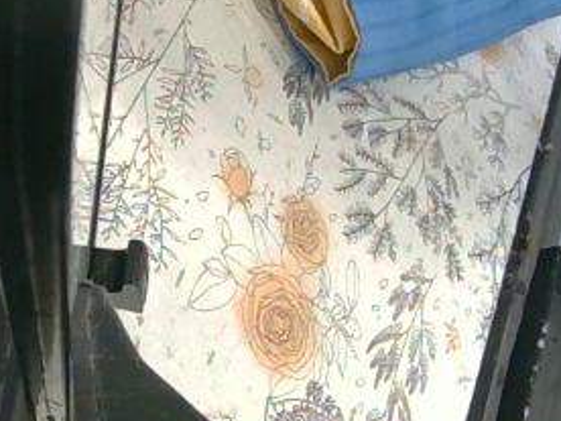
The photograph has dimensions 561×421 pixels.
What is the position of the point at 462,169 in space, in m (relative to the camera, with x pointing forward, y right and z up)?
(0.459, 0.085, 0.020)

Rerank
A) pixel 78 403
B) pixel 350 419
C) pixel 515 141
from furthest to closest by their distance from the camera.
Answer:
pixel 515 141 > pixel 350 419 > pixel 78 403

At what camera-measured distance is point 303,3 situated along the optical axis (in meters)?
0.364

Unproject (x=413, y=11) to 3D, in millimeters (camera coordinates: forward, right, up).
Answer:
(429, 59, 93)

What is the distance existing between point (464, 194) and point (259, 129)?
0.462 ft

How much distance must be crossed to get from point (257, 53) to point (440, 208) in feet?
0.407

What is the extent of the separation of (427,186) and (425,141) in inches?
0.95

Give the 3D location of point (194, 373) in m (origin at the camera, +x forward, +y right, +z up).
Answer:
(0.290, -0.029, -0.053)

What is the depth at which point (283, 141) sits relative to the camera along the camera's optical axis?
1.179 ft

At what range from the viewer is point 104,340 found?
0.112 metres

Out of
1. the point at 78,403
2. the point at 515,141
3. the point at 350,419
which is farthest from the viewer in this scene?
the point at 515,141

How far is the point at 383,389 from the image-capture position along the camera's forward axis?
36.3 centimetres

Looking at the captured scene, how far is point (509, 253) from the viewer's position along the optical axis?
1.540 feet

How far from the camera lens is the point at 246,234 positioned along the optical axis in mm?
328

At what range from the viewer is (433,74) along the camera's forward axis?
464 mm

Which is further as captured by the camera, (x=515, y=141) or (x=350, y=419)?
(x=515, y=141)

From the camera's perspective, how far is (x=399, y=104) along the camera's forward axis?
0.432 m

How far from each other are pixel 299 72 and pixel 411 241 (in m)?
0.090

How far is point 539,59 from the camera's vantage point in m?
0.564

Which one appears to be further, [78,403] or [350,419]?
[350,419]

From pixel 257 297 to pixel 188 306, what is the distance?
3.4 centimetres

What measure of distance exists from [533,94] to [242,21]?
0.239 m
